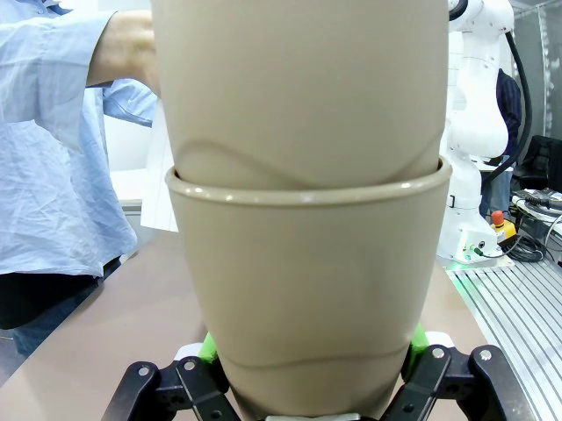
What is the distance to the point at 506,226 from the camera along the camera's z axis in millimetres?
809

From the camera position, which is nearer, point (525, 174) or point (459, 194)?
point (459, 194)

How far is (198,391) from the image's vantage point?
0.083 metres

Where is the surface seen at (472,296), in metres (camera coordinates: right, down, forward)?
(0.443, 0.188, 0.630)

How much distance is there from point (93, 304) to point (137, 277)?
0.104 metres

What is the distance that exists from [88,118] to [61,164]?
110mm

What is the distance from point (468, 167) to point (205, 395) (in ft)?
2.677

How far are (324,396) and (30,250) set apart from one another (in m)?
0.480

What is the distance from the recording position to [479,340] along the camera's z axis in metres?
0.326

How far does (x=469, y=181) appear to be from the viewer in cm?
72.0

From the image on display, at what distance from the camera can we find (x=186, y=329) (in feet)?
1.303

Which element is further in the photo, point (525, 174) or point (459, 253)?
point (525, 174)

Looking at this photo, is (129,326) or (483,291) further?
(483,291)

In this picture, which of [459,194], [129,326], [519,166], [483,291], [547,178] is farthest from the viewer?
[519,166]

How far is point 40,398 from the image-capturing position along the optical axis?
24.9cm

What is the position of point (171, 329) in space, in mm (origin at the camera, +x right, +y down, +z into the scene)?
(-149, 154, 397)

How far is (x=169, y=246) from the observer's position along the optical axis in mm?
659

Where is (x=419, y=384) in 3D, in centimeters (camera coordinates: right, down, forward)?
(3.9, 4.7, 7.5)

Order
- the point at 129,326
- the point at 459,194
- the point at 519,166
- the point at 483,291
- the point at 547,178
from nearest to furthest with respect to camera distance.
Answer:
the point at 129,326 → the point at 483,291 → the point at 459,194 → the point at 547,178 → the point at 519,166

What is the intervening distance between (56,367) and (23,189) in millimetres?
263

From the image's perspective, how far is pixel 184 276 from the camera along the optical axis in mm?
533

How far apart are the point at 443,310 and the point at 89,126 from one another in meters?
0.668

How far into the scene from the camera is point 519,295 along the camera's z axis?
598mm
